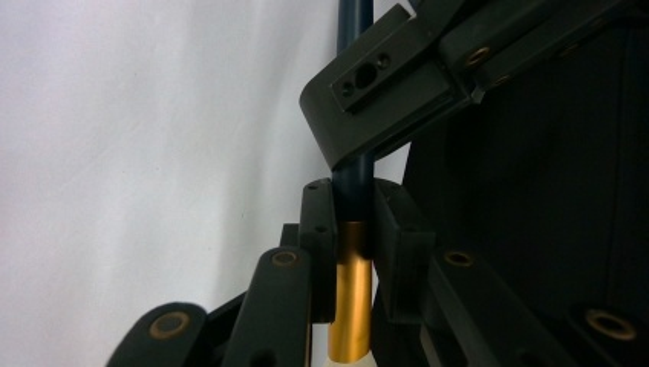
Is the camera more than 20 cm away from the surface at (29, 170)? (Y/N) N
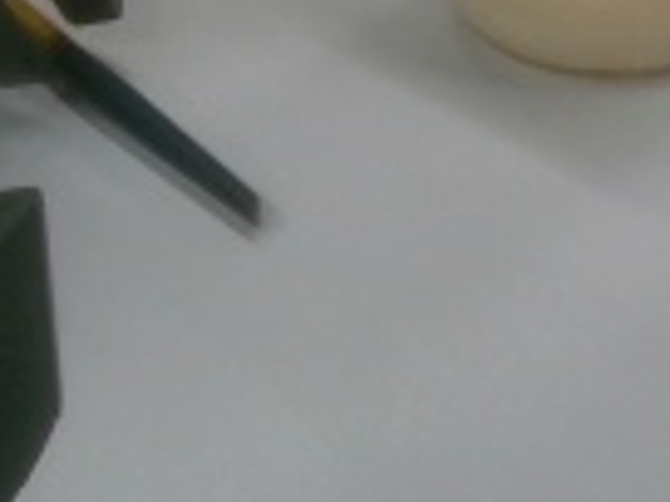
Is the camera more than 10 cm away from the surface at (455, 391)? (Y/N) Y
